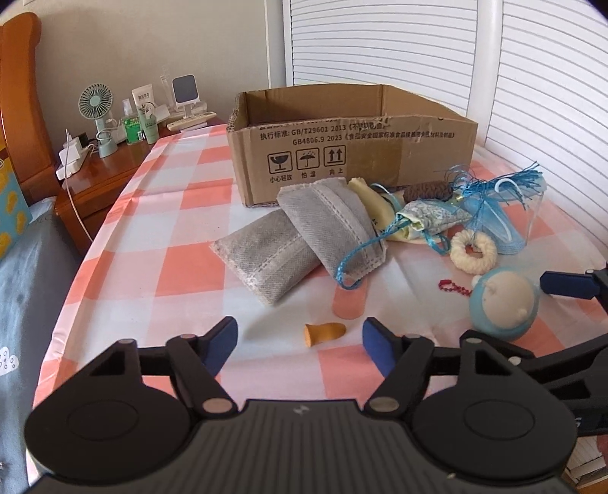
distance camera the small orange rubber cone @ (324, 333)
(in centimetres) Depth: 16 cm.
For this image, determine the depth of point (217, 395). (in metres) Roughly 0.06 m.
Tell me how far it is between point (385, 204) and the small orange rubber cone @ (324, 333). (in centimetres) That's roughly 12 cm.
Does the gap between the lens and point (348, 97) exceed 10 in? yes
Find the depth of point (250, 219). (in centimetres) Looks like 25 cm.
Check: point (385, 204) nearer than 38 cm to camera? yes
